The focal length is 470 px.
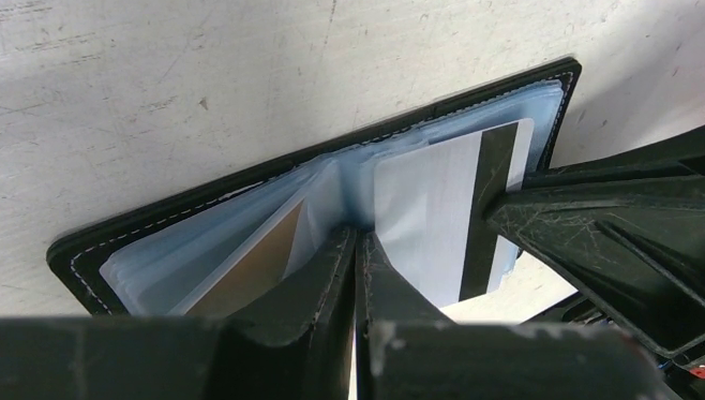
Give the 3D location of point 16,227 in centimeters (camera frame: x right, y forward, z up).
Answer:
(-6.9, 9.8, -0.6)

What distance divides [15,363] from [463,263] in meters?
0.162

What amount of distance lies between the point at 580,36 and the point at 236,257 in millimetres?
124

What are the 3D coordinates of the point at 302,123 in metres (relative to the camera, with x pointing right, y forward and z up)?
(-0.012, 0.114, 0.019)

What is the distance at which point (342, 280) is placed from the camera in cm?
10.5

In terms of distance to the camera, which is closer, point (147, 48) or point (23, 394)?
point (23, 394)

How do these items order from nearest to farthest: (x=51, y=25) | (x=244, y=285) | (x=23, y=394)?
(x=23, y=394) → (x=51, y=25) → (x=244, y=285)

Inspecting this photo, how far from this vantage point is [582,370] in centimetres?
3.0

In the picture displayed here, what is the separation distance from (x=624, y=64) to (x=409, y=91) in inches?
3.80

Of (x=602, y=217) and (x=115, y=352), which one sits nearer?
(x=115, y=352)

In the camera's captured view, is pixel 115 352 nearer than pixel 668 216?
Yes

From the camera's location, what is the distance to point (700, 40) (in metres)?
0.179

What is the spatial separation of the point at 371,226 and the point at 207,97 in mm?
67

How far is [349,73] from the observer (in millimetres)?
110

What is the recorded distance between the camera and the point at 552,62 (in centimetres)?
14.3

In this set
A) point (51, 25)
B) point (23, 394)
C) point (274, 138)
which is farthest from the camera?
point (274, 138)

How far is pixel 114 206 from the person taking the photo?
0.105 m

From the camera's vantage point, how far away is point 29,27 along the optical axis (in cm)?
7.4

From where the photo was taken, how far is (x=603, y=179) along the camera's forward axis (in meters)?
0.154

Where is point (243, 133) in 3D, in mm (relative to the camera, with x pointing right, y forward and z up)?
(-25, 108, 15)

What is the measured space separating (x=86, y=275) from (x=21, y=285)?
14 millimetres

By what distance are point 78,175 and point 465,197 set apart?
0.112 meters

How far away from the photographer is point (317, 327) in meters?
0.073
